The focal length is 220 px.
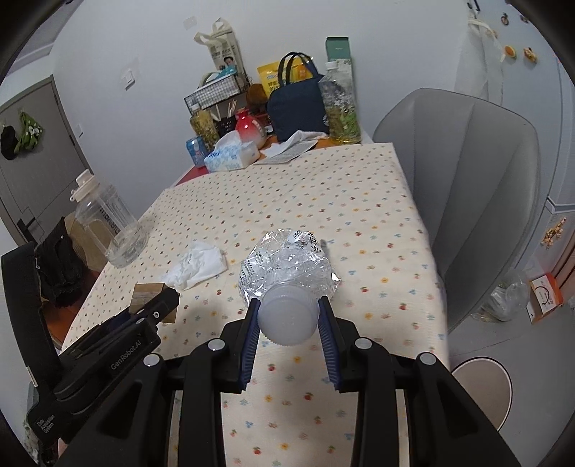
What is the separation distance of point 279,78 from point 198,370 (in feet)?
2.37

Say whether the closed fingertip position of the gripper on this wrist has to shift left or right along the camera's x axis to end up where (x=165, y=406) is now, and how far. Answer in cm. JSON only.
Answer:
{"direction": "left", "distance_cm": 4.4}

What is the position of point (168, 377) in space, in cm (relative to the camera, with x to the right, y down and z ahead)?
(-4.4, 4.8, 6.2)

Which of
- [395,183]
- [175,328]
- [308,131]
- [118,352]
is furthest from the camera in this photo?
[308,131]

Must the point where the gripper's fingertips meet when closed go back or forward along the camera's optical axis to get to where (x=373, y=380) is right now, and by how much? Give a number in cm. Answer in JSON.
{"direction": "back", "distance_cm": 7.2}

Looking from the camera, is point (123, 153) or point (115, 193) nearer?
point (115, 193)

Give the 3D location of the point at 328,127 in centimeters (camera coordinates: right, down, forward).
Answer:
(12.1, -35.1, 57.6)

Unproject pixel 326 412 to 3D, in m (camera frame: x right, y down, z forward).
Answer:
(0.033, 0.142, 0.147)

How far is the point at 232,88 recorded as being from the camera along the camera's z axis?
2.259 feet

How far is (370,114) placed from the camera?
79.4 centimetres

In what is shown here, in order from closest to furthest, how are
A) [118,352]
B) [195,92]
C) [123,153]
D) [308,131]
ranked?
[118,352]
[308,131]
[195,92]
[123,153]

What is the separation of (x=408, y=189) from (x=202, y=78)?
0.94 meters

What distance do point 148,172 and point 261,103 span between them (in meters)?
0.87

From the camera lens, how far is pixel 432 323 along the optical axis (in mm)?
174

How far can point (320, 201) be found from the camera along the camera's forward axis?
0.36 meters

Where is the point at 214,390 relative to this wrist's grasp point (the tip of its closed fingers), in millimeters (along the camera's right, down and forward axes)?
(-24, 9, -73)

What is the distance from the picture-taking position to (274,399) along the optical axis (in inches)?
6.55

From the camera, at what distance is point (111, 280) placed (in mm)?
382

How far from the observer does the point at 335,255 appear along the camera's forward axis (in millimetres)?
273

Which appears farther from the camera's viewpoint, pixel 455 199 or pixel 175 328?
pixel 455 199

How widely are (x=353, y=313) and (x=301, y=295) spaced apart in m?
0.12

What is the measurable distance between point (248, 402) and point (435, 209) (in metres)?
0.58

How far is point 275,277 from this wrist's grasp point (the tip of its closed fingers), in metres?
0.03

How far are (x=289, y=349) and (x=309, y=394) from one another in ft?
0.17

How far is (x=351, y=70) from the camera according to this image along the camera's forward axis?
0.63 metres

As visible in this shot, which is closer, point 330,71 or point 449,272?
point 330,71

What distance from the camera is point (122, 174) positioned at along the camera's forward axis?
1171 millimetres
